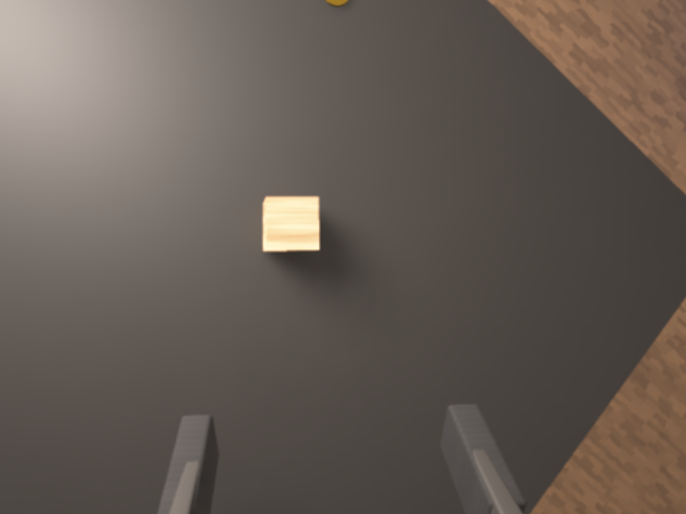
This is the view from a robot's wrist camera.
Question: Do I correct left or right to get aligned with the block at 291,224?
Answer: Looks like left.

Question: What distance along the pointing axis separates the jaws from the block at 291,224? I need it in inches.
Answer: Around 4.8in to go.

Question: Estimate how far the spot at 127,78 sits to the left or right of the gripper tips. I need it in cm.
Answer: Around 10.9cm to the left.

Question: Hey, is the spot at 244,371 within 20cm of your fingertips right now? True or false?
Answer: true

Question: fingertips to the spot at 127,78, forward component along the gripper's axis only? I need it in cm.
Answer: 18.5cm or so.

